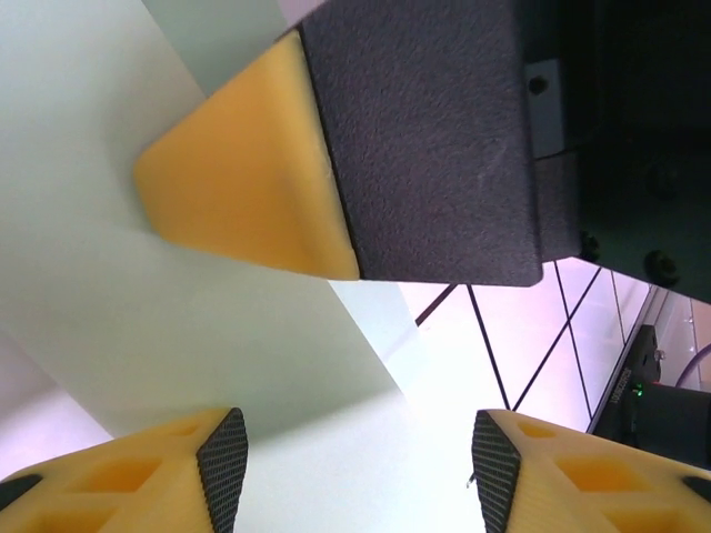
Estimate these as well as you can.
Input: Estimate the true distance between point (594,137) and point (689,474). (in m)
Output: 0.054 m
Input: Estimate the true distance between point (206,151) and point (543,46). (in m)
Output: 0.059 m
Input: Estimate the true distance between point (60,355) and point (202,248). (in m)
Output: 0.058 m
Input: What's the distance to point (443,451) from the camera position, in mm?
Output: 218 mm
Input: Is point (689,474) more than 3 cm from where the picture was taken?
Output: Yes
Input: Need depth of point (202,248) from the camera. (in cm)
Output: 7.7 cm
